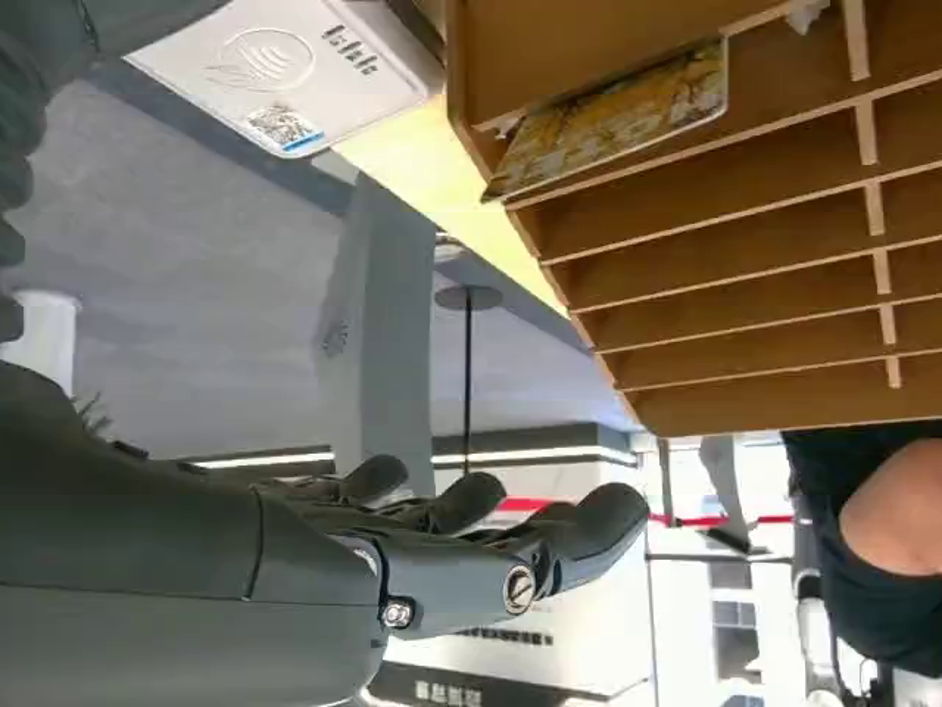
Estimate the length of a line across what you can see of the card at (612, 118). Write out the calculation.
True size ≈ 5.4 cm
Edge pixels: (498, 166), (727, 71)
Size in pixels = √((727 - 498)² + (166 - 71)²) = 248 px
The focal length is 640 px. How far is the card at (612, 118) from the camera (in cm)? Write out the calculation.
Distance from the camera = focal length × true size / size in pixels = 640 × 5.4 / 248 = 13.9 cm
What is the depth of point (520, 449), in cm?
493.8
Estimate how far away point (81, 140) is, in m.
1.603
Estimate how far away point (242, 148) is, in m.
1.628
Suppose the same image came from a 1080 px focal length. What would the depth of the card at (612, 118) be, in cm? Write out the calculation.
Distance from the camera = focal length × true size / size in pixels = 1080 × 5.4 / 248 = 23.5 cm
